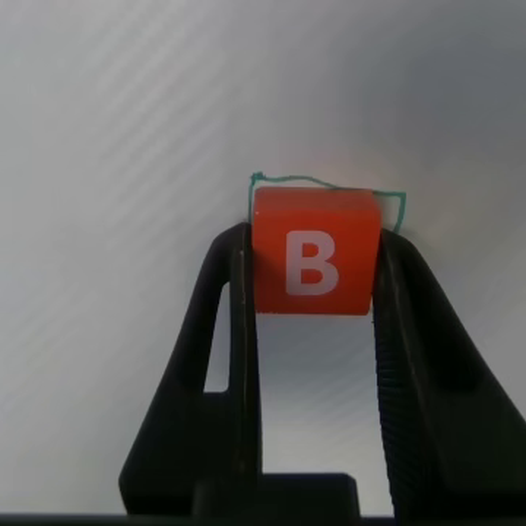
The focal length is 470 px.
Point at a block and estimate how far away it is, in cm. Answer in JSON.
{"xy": [314, 224], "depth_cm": 11.1}
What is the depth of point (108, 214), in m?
0.13
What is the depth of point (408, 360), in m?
0.08
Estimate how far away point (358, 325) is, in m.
0.14
